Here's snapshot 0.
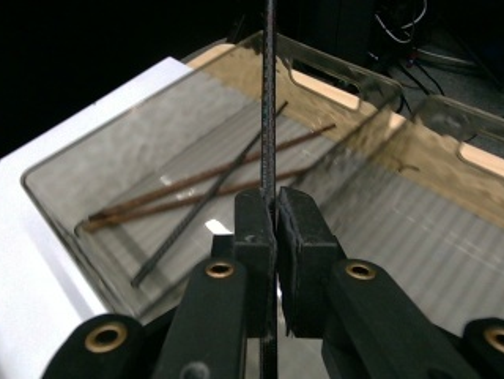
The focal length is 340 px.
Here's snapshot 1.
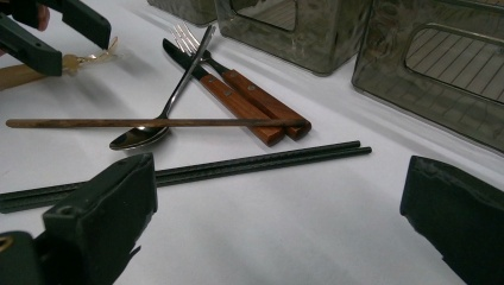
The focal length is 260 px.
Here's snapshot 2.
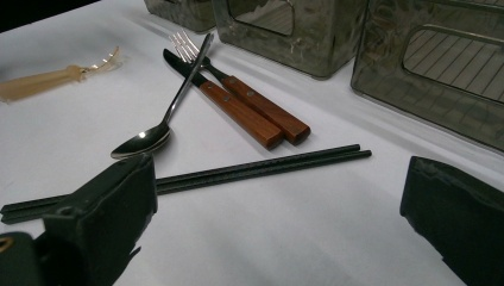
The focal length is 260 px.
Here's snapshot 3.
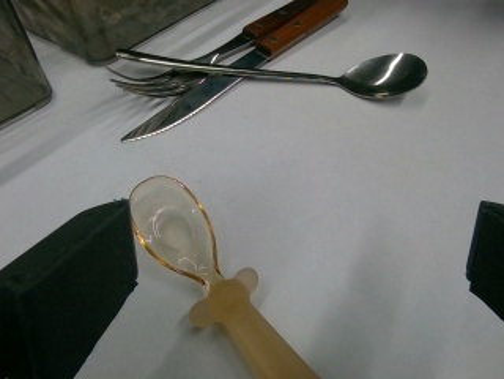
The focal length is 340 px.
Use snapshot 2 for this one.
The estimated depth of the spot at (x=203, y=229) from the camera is 15 centimeters.
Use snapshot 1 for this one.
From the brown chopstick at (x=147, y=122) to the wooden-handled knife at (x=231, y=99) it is 7 centimeters.
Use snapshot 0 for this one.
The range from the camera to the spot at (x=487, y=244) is 26 centimeters.
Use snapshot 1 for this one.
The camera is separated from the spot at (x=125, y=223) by 7 centimeters.
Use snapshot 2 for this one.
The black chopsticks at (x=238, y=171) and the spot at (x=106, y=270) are 11 centimeters apart.
